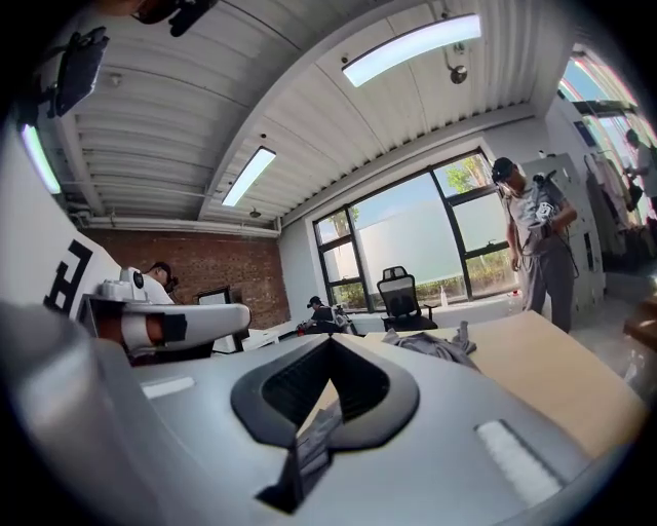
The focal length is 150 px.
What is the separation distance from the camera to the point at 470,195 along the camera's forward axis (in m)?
1.717

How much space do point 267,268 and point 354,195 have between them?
2502 mm

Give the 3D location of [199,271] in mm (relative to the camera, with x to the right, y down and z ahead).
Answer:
(-2454, 229, 2297)

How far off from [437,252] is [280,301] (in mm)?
3381

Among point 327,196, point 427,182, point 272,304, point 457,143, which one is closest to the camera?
point 457,143

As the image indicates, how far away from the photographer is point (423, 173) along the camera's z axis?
211.6 cm

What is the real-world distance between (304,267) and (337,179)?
1.903 meters

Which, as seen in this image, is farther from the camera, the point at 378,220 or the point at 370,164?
the point at 378,220

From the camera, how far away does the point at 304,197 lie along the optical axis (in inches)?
117.25

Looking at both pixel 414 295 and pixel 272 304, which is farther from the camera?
pixel 272 304

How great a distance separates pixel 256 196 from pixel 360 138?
199.5cm

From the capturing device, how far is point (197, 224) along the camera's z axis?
2.109 metres

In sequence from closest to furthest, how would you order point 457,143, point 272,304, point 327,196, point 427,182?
point 457,143 → point 427,182 → point 327,196 → point 272,304

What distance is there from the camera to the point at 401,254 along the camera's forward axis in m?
2.443

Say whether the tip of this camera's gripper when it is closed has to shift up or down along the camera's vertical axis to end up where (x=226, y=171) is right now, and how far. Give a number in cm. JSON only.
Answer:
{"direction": "up", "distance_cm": 126.5}

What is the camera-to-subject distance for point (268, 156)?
4.433 feet

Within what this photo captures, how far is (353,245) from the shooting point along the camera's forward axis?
9.478ft

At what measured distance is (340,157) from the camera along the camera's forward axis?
2062mm

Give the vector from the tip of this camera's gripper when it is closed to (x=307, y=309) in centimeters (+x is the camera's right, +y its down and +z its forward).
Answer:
(-57.7, 106.0, 317.3)

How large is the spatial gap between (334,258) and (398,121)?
8.496 ft

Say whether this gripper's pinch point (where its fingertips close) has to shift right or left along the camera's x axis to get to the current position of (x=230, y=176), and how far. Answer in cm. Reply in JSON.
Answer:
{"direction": "left", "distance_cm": 147.9}

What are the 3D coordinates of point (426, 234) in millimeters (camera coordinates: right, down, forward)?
(1450, -384, 2200)

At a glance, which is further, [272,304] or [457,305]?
[272,304]

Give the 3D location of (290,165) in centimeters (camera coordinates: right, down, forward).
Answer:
(-64.1, -135.9, 200.6)

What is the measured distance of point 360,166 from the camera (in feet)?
7.690

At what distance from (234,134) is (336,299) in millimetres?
3169

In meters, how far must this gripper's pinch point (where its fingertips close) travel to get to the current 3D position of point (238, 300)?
1.435
